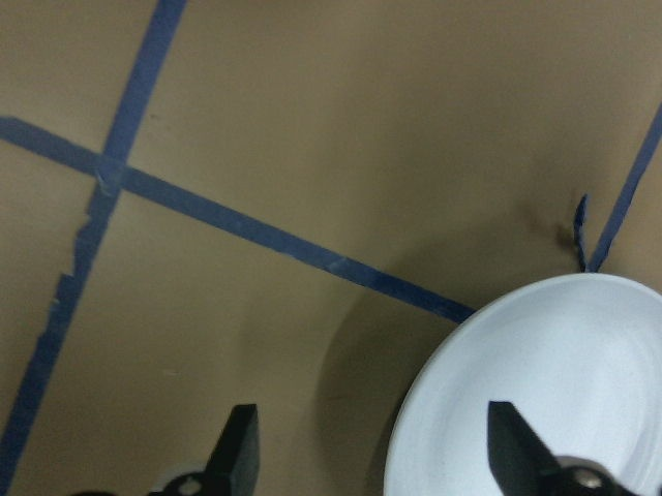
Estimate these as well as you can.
Distance of pixel (572, 43) relative to pixel (107, 40) in cm?
Answer: 21.5 centimetres
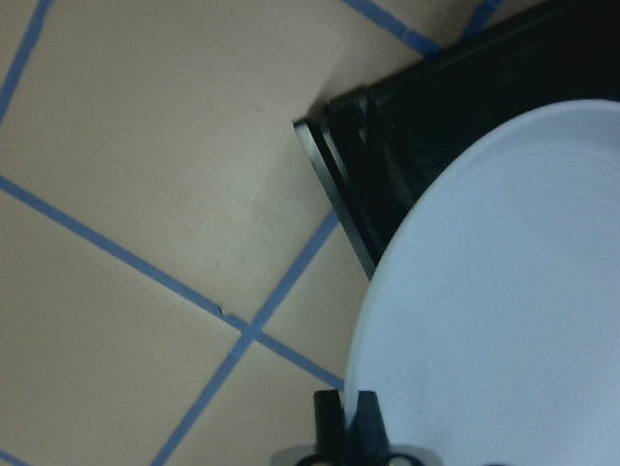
Distance of pixel (613, 464) relative to pixel (233, 220) in cm?
Answer: 25.7 centimetres
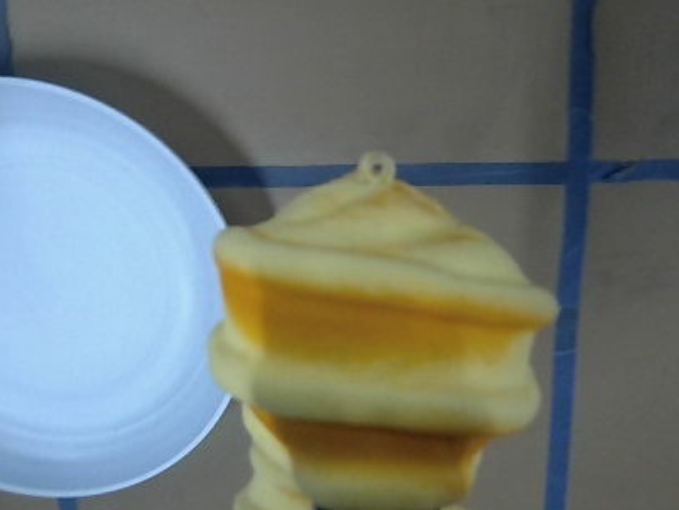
Distance of pixel (195, 175) relative to pixel (46, 368) in cm?
Answer: 12.4 centimetres
